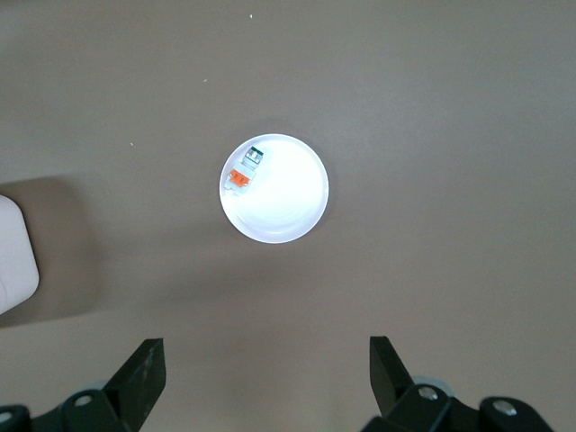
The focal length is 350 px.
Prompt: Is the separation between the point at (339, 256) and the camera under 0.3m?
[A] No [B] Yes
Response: [A] No

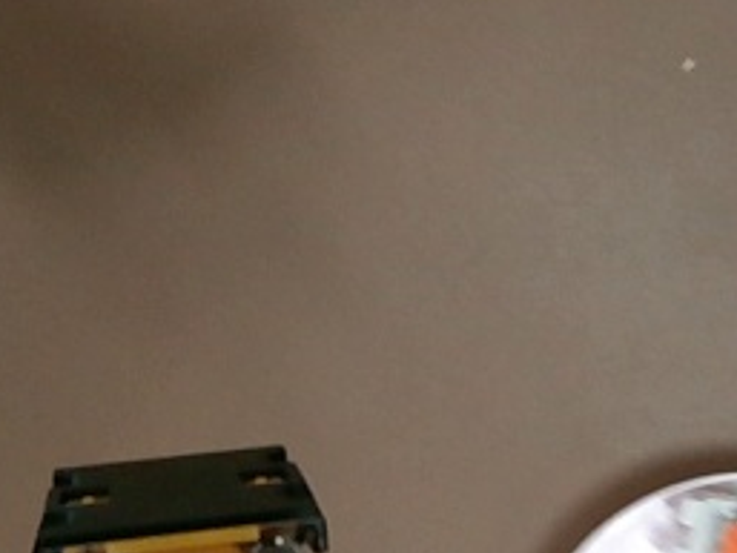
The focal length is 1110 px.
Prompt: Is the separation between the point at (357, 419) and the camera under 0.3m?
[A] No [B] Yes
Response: [A] No

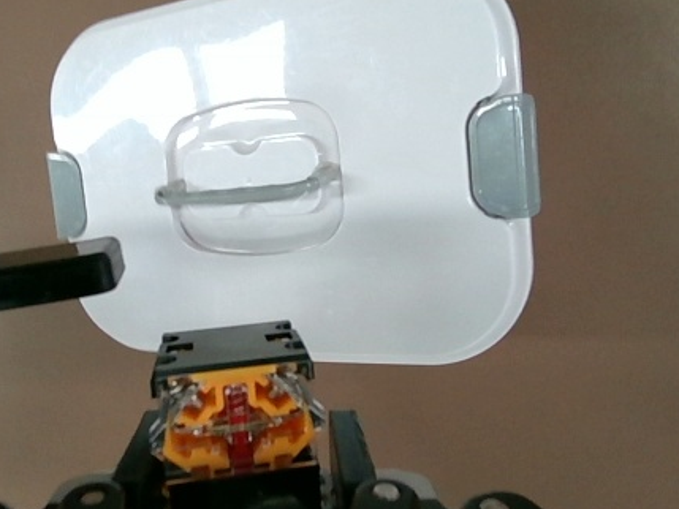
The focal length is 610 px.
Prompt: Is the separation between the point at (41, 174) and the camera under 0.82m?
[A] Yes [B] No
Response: [A] Yes

